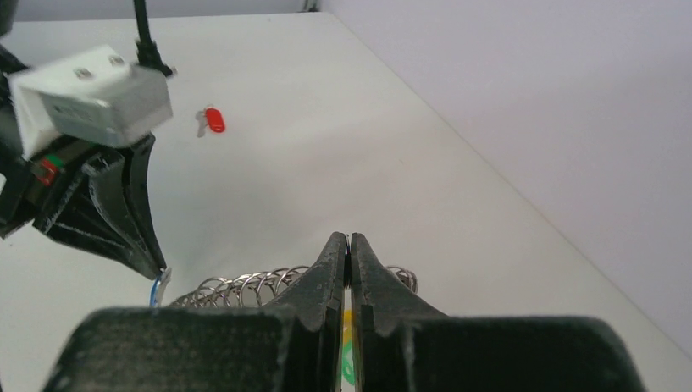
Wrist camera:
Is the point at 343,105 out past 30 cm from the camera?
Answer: Yep
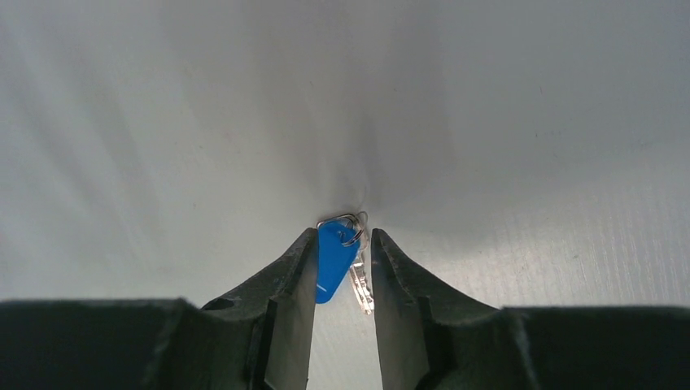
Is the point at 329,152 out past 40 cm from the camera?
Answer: Nope
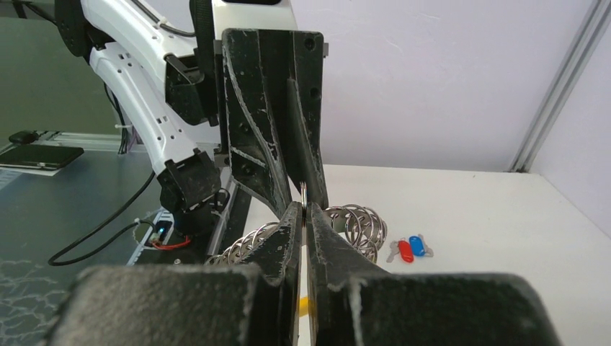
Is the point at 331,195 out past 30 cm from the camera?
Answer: Yep
